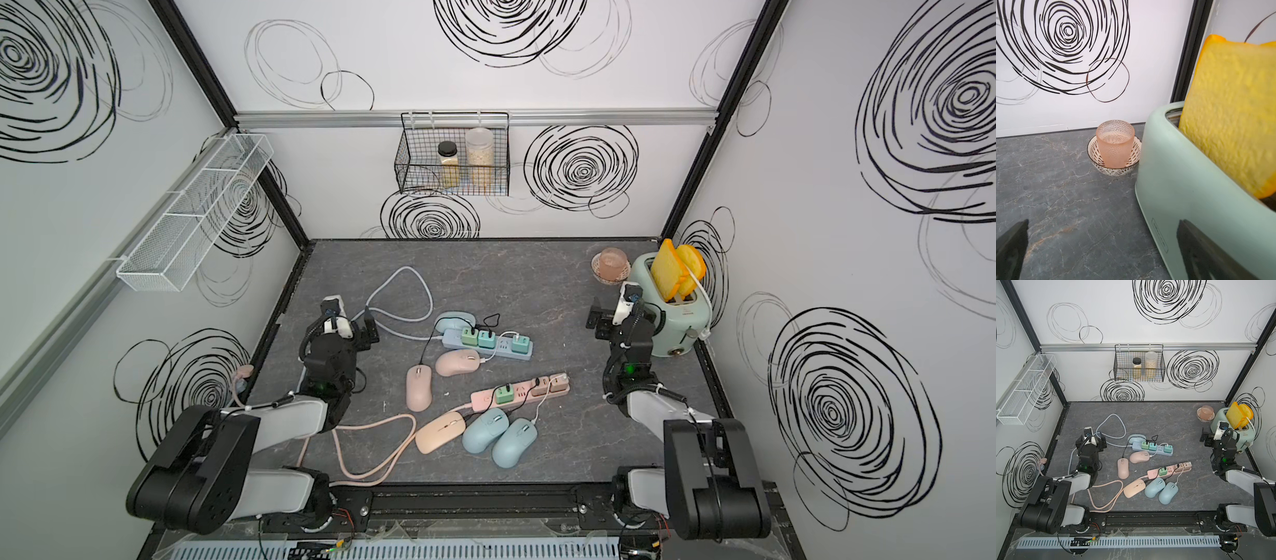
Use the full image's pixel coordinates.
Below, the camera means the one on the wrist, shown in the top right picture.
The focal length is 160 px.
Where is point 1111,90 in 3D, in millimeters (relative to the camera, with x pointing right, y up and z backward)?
(-76, 135, -455)

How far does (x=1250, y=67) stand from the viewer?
13.9 cm

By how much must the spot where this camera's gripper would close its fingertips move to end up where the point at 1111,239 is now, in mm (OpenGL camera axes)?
(-21, -93, -147)

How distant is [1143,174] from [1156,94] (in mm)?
326

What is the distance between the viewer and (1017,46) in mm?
323

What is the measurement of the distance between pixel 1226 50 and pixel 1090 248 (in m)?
0.28

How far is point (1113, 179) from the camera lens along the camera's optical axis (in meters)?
0.33

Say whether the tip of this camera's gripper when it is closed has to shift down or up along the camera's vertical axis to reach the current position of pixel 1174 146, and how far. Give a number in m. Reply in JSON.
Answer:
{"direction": "up", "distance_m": 0.044}

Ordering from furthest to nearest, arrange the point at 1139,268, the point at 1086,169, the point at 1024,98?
the point at 1024,98 > the point at 1086,169 > the point at 1139,268

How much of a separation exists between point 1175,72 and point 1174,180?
39.7 centimetres

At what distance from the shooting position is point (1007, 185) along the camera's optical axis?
279 millimetres

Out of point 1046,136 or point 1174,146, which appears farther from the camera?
point 1046,136

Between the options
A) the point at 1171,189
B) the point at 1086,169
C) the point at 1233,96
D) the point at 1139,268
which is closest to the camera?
the point at 1233,96

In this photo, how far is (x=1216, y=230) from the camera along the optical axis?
13.0 centimetres

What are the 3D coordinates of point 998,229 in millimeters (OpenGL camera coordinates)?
(-226, -139, -218)

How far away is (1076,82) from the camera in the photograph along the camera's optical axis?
0.41 m

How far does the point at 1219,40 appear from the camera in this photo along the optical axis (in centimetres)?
16.4

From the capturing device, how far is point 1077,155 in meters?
0.37

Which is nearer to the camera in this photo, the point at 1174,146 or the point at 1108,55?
the point at 1174,146

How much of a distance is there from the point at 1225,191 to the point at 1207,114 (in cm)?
7.4

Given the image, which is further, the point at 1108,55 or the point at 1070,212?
the point at 1108,55

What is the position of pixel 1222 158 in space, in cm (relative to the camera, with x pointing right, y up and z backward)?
(7.7, -1.6, -16.4)

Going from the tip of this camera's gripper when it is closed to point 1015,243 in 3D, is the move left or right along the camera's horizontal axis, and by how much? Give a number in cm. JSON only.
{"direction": "left", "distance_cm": 4.2}

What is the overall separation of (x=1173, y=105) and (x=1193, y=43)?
11.33 inches

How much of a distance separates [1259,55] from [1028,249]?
333mm

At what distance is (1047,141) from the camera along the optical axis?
0.40 meters

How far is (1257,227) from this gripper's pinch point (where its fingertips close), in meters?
0.09
